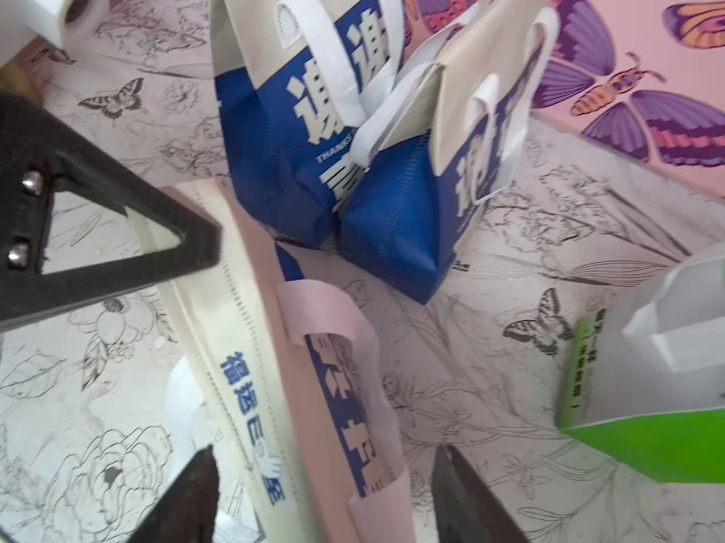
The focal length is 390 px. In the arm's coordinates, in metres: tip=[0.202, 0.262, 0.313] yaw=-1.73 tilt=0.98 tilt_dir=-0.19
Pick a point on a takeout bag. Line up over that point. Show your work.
Takeout bag: pixel (307, 14)
Where the gripper would land: (322, 475)
Offset right in the image ≈ -0.014 m
Offset up in the image ≈ 0.270 m
Image right, in the arm's axes = (cos(yaw), sin(yaw)) = (cos(-1.73), sin(-1.73)) = (-0.159, -0.987)
Image up, in the arm's axes = (-sin(yaw), cos(yaw)) = (0.987, -0.159)
Move = offset right × image right + offset up × image up = -0.014 × (-0.159, -0.987) + 0.270 × (0.987, -0.159) = (0.269, -0.029) m
New position = tip + move = (0.202, 0.262) + (0.269, -0.029) = (0.471, 0.233) m
Length of the move = √(0.269² + (-0.029)²) = 0.271 m
Lined up before moving (within 0.02 m)? 0.271 ≥ 0.02, so no
